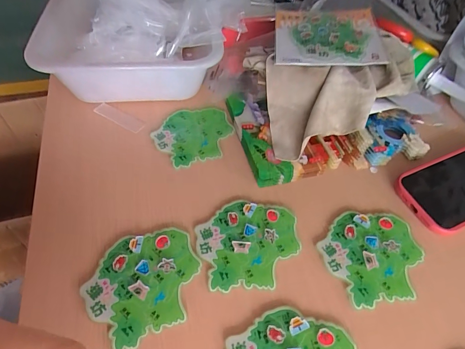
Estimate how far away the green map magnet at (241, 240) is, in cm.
34.1
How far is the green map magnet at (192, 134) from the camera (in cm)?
43.9
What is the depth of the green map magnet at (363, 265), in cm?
33.9
